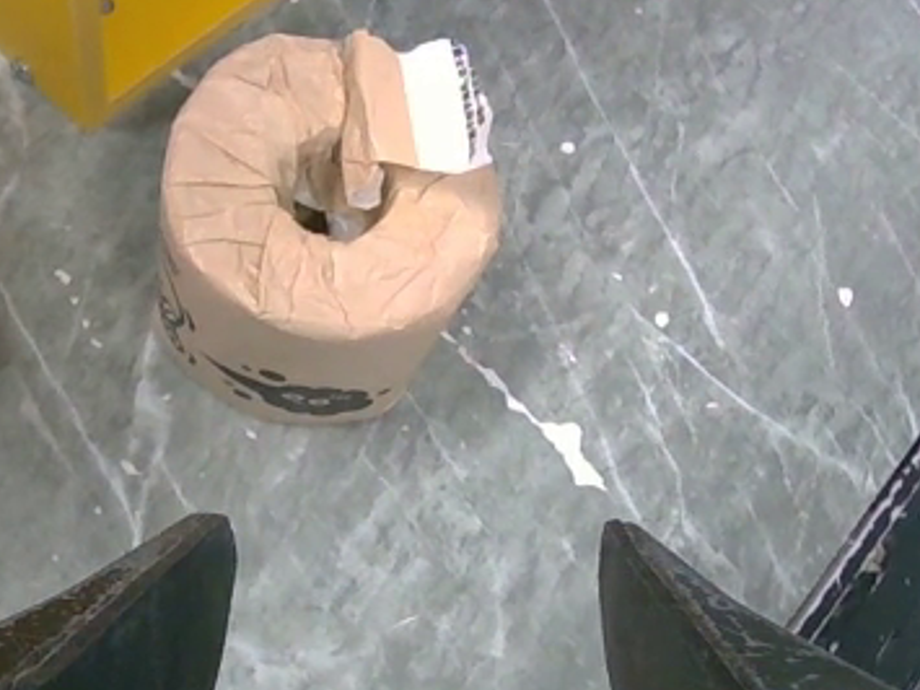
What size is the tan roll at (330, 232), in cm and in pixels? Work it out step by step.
Real size: about 13.8 cm
Endpoints: (330, 42), (330, 421)
Size in the image = 421 - 42 = 379 px
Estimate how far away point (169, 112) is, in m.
0.438
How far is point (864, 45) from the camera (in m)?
0.562
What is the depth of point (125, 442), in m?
0.396
